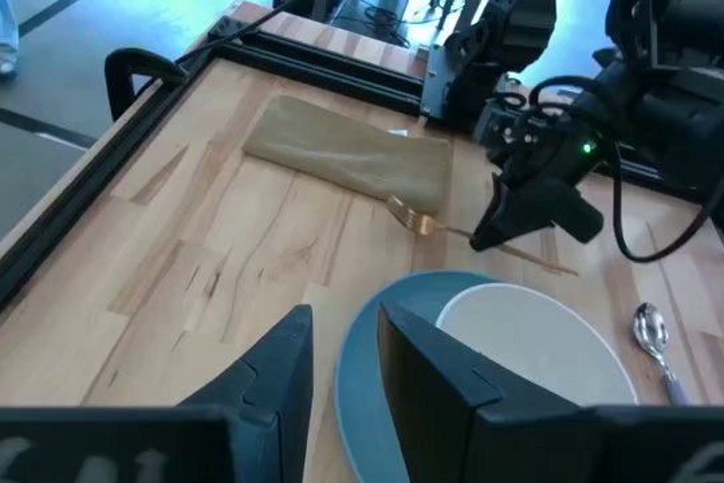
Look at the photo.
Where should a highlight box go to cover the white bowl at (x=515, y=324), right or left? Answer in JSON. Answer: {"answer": "right"}
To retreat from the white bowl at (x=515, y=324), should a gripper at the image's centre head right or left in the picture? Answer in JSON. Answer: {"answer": "left"}
